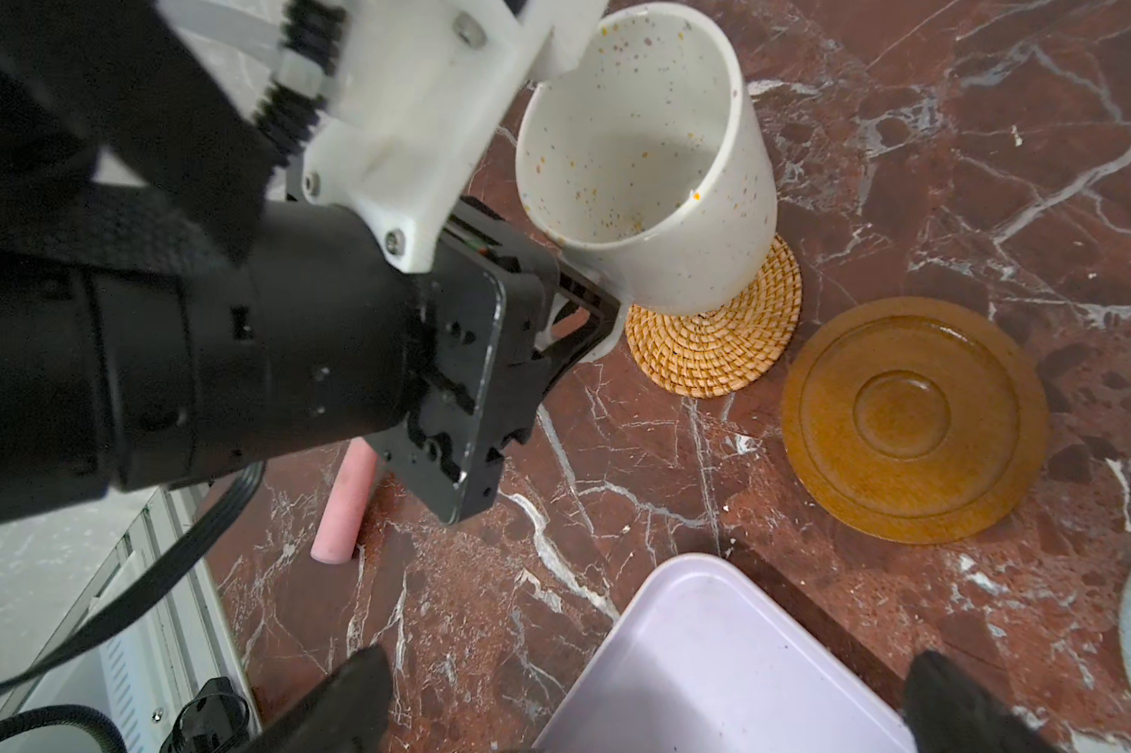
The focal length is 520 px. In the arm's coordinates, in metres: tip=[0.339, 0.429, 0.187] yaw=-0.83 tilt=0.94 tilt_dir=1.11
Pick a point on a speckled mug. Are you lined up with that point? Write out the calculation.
Speckled mug: at (641, 161)
Going straight down, the gripper lands at: (793, 630)
Gap right in the picture ≈ -0.036 m
Gap up in the picture ≈ 0.197 m
Picture right, in the arm's axes = (cos(yaw), sin(yaw)) = (cos(-0.83), sin(-0.83)) = (0.675, -0.738)
Picture up, in the arm's axes = (-sin(yaw), cos(yaw)) = (0.738, 0.675)
Move = gap right × picture right + gap up × picture up = -0.036 × (0.675, -0.738) + 0.197 × (0.738, 0.675) = (0.121, 0.160) m
New position = tip + move = (0.339, 0.429) + (0.121, 0.160) = (0.460, 0.589) m
Distance to move = √(0.121² + 0.160²) = 0.201 m
Lined up (within 0.02 m)? 0.201 ≥ 0.02, so no
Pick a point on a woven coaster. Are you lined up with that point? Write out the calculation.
Woven coaster: at (719, 342)
Going straight down, the gripper lands at: (793, 630)
Gap right in the picture ≈ -0.027 m
Gap up in the picture ≈ 0.138 m
Picture right, in the arm's axes = (cos(yaw), sin(yaw)) = (cos(-0.83), sin(-0.83)) = (0.675, -0.738)
Picture up, in the arm's axes = (-sin(yaw), cos(yaw)) = (0.738, 0.675)
Move = gap right × picture right + gap up × picture up = -0.027 × (0.675, -0.738) + 0.138 × (0.738, 0.675) = (0.084, 0.113) m
New position = tip + move = (0.339, 0.429) + (0.084, 0.113) = (0.423, 0.542) m
Distance to move = √(0.084² + 0.113²) = 0.141 m
Lined up (within 0.02 m)? 0.141 ≥ 0.02, so no
